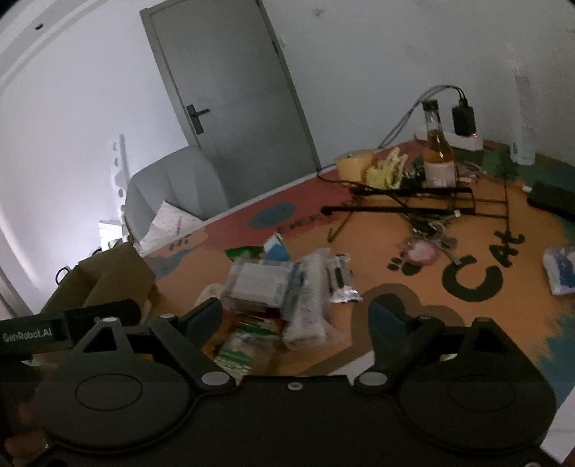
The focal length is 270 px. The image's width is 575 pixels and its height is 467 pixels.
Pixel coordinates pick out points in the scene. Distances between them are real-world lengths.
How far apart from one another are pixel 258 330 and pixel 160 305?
0.733ft

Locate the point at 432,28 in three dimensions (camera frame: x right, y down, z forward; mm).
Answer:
(382, -579, 503)

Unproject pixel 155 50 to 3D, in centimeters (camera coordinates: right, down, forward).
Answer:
(-103.3, -137.2, 142.3)

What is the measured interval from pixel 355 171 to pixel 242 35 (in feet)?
5.992

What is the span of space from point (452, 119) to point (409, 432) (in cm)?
85.0

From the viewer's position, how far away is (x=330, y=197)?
1.648 ft

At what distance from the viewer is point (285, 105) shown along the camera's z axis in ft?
6.220

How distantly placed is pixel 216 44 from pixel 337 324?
2087mm

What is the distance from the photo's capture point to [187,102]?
66.16 inches

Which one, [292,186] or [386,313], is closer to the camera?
[386,313]

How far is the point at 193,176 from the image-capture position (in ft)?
3.636

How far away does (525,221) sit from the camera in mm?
257

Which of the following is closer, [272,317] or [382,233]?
[272,317]

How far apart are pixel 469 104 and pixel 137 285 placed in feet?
2.805

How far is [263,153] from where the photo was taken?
2011mm

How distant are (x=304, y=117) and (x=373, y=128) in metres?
0.977

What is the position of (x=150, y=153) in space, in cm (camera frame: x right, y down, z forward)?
(-109.1, -63.0, 174.1)

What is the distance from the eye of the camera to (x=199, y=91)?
1673mm

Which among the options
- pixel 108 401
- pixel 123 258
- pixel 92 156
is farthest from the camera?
pixel 92 156

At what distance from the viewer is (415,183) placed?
16.38 inches

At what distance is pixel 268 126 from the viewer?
1936 millimetres

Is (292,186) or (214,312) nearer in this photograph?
(214,312)

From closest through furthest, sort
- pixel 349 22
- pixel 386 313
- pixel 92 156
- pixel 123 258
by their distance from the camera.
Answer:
pixel 386 313, pixel 123 258, pixel 349 22, pixel 92 156
